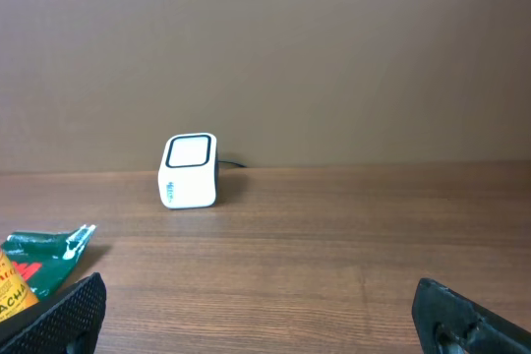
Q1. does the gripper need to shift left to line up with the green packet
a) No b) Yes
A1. b) Yes

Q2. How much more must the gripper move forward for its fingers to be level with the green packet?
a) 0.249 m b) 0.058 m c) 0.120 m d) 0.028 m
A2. a) 0.249 m

